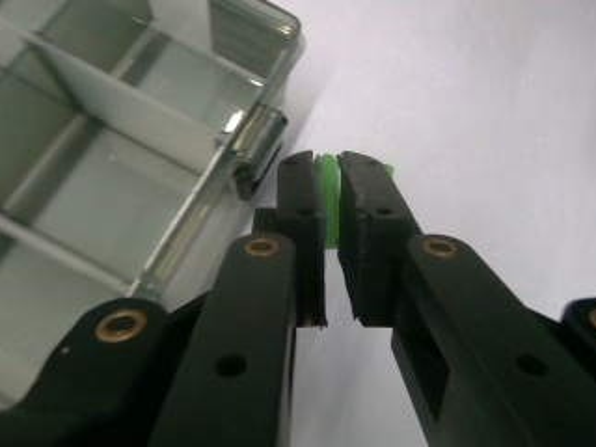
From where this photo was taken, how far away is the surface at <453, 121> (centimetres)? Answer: 17.8 centimetres
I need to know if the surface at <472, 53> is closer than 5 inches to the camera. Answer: no
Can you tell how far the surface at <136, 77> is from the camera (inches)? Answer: 6.4 inches
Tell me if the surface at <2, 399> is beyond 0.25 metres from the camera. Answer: no
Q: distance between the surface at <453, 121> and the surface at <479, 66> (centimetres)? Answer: 3.5 centimetres
